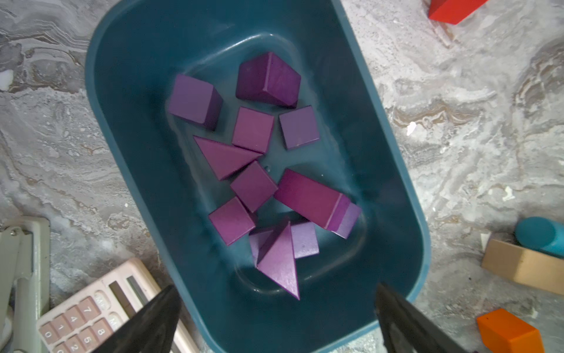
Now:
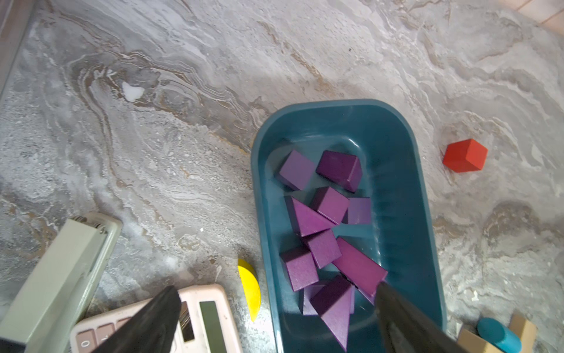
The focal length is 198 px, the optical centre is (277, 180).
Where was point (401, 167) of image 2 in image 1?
[330, 39]
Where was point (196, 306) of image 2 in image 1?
[125, 283]
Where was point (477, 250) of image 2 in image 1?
[505, 131]
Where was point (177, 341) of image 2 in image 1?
[122, 318]
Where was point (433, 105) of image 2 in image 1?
out of view
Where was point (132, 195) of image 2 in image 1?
[47, 190]
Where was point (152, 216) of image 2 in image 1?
[72, 205]
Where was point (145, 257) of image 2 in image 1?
[81, 246]
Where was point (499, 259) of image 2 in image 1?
[548, 132]
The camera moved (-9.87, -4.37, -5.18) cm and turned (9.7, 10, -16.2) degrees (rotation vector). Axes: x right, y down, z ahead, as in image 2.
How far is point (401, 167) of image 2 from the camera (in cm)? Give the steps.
In image 1: (330, 39)
Lens distortion: small, but non-square pixels can throw off triangulation
Depth by eye ≈ 20.7 cm
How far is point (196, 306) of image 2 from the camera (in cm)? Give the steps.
In image 1: (125, 283)
Lens distortion: small, but non-square pixels can throw off triangulation
Depth by eye ≈ 17.6 cm
